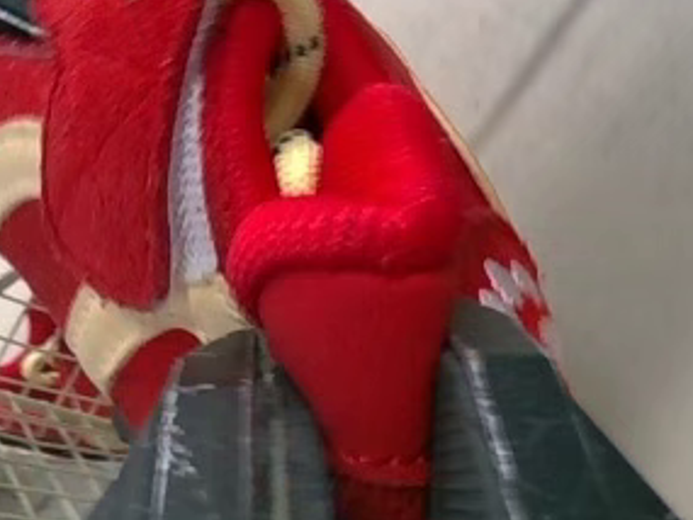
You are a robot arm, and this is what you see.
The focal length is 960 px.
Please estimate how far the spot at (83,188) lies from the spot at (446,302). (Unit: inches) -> 1.8 inches
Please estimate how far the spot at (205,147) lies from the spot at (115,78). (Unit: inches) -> 0.5 inches
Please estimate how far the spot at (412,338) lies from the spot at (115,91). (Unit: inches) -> 1.8 inches
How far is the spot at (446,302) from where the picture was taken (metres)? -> 0.076 metres
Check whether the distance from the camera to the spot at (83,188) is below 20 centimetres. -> yes
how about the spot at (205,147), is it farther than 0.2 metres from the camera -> no
